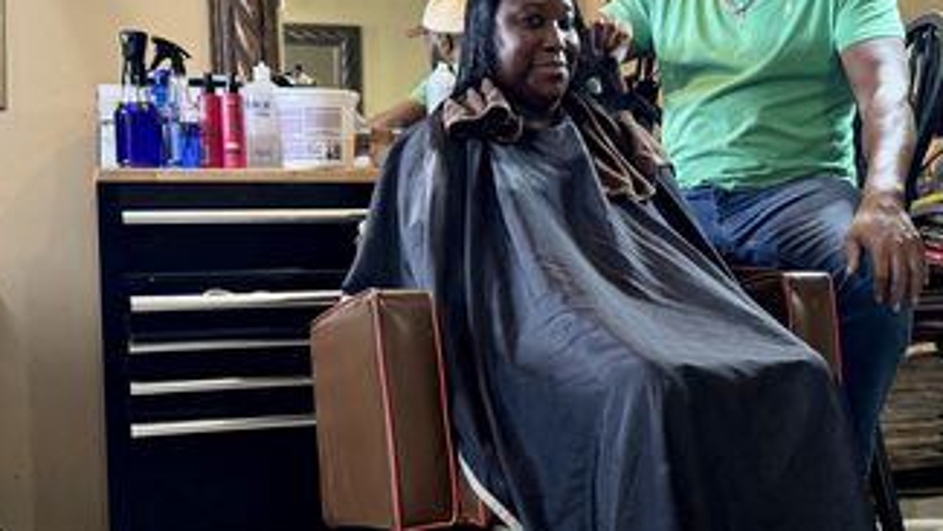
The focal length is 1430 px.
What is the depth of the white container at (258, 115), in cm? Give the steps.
Edges: (258, 64), (262, 168)
Actual span ≈ 22.3 cm
Span in pixels = √((262 - 258)² + (168 - 64)²) = 104 px
Distance = focal length × actual span / span in pixels = 1430 × 22.3 / 104 = 306.6 cm
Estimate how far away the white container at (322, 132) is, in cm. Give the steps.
Edges: (277, 127), (357, 127)
Actual span ≈ 17.0 cm
Span in pixels = 357 - 277 = 80 px
Distance = focal length × actual span / span in pixels = 1430 × 17.0 / 80 = 303.9 cm
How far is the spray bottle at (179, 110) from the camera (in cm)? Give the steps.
Edges: (169, 40), (190, 168)
Actual span ≈ 27.6 cm
Span in pixels = √((190 - 169)² + (168 - 40)²) = 130 px
Distance = focal length × actual span / span in pixels = 1430 × 27.6 / 130 = 303.6 cm
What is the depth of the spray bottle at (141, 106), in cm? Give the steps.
Edges: (138, 29), (137, 168)
Actual span ≈ 29.2 cm
Span in pixels = √((138 - 137)² + (168 - 29)²) = 139 px
Distance = focal length × actual span / span in pixels = 1430 × 29.2 / 139 = 300.4 cm
